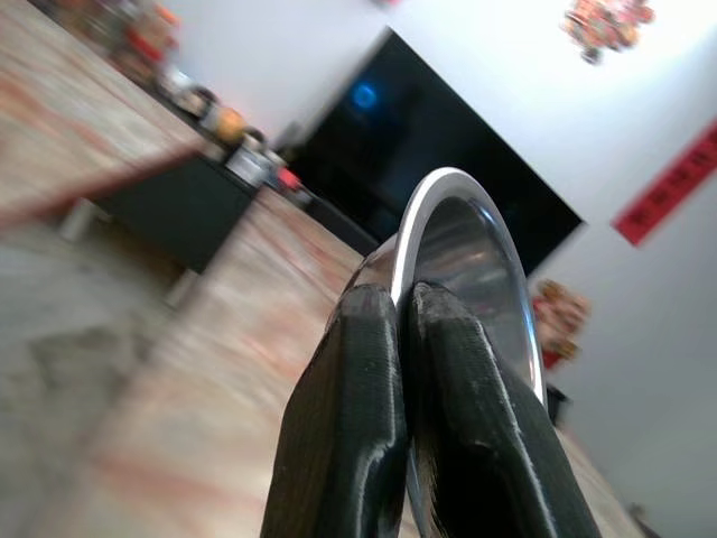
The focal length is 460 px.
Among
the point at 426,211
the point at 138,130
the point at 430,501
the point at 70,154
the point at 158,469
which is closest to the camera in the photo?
the point at 430,501

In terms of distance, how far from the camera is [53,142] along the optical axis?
0.483 m

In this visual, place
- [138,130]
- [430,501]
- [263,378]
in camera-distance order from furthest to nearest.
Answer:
[138,130] > [263,378] > [430,501]

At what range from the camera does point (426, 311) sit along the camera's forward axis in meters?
0.083

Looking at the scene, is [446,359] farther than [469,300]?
No

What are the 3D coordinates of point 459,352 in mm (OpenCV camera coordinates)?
(14, 12, 68)

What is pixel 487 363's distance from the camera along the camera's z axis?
66 millimetres

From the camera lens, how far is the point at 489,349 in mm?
70

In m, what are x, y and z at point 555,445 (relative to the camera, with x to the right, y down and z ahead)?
(0.027, 0.024, 0.064)

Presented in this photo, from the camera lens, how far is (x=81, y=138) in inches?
21.10

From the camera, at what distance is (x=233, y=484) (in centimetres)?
29.2

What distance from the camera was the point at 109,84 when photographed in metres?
0.765

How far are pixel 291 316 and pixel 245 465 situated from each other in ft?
0.804

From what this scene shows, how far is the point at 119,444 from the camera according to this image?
26.1 centimetres

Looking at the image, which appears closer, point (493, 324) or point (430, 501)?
point (430, 501)

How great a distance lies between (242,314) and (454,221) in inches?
13.30

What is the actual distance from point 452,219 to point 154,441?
0.227m

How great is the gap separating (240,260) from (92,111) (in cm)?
30.2

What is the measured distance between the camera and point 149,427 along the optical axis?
0.283 metres

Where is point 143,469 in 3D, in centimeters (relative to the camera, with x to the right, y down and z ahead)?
(-12.4, 11.3, 25.9)

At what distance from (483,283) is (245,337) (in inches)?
11.64

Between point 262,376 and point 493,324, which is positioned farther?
point 262,376

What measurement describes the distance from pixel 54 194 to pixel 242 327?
0.206 metres
